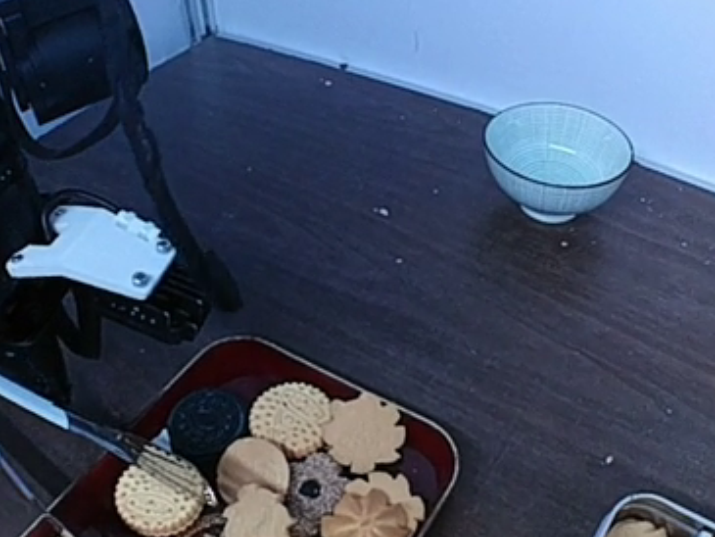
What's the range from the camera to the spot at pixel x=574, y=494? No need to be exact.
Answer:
roughly 33 cm
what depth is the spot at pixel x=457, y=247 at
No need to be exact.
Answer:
roughly 48 cm
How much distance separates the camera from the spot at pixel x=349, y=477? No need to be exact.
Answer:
roughly 34 cm
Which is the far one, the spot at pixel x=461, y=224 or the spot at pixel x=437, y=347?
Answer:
the spot at pixel x=461, y=224
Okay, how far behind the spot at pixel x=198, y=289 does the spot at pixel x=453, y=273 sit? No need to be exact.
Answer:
roughly 16 cm
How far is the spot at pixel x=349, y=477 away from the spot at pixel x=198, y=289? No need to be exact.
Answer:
roughly 13 cm
